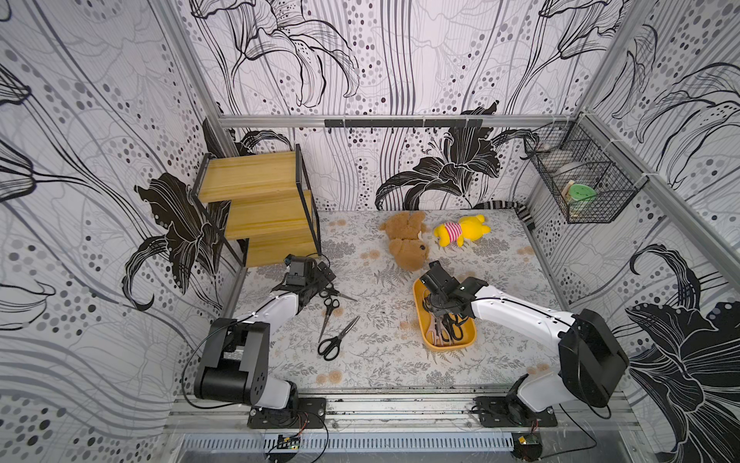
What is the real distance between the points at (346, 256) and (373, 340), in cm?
34.2
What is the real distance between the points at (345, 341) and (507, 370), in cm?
48.6
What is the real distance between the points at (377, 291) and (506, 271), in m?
0.485
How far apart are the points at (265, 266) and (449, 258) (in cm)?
69.8
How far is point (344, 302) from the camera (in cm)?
96.5
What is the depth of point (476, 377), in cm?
80.9
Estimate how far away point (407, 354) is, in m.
0.856
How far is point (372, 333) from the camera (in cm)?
89.7
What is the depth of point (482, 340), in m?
0.877
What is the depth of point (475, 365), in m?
0.828
